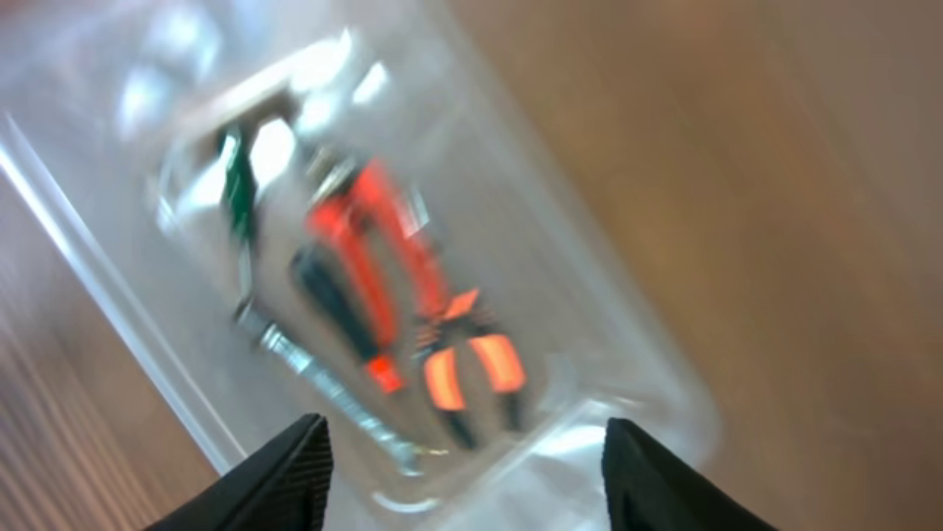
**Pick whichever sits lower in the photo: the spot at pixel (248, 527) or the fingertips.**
The spot at pixel (248, 527).

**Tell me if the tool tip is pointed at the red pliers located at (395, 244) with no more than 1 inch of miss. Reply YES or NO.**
NO.

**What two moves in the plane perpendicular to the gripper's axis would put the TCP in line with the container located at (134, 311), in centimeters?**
20.1 centimeters left / 7.3 centimeters down.

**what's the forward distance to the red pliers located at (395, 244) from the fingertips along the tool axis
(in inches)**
About 8.7 inches.

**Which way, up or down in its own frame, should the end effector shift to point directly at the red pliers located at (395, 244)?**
Down.

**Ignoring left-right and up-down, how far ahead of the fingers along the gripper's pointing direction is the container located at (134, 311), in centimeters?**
About 17.3 centimeters.

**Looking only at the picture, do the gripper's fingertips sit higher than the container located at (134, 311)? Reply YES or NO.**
NO.

